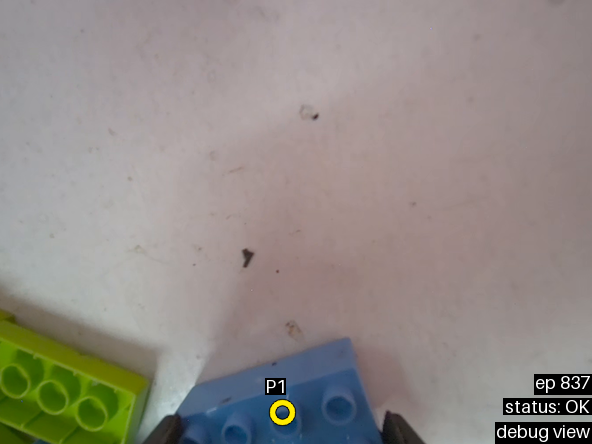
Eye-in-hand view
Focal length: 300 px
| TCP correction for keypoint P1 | right: 0cm / up: 1cm |
